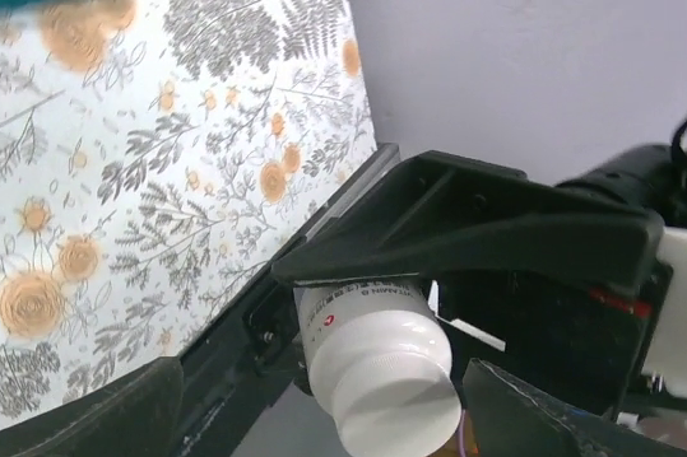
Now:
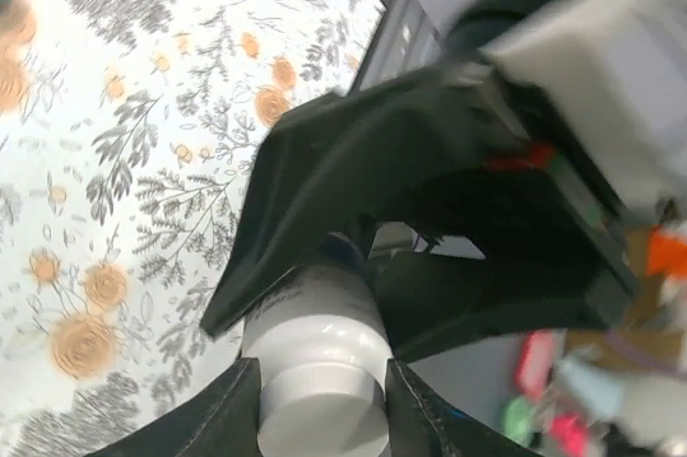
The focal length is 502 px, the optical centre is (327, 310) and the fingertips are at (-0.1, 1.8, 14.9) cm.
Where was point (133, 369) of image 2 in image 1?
[63, 347]
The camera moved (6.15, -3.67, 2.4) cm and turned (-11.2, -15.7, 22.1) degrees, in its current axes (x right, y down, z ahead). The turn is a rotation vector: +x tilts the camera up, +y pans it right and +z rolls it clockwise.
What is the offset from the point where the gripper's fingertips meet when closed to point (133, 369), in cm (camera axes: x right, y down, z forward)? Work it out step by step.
Match in image 1: (63, 347)
Lens distortion: small
Without the rotation = (63, 347) rotated by (11.2, 15.7, -22.1) degrees = (230, 314)
Disparity in x = 230 - 133 = 97 px
Pixels from centre = 230 - 327 = -97 px
Depth = (focal length * move right - pixels from centre * move ahead) / disparity = (502 * 6.15 - (-97) * 2.4) / 97 = (3087.3 - (-232.8)) / 97 = 3320.1 / 97 = 34.2 cm
Right of the camera: about -13.4 cm
Down from the camera: about 4.1 cm
From the fingertips = (right, down, depth) - fingertips = (-13.4, 4.1, 34.2) - (-0.1, 1.8, 14.9) = (-13.3, 2.3, 19.3) cm
Would the fingertips close on that exact spot? no
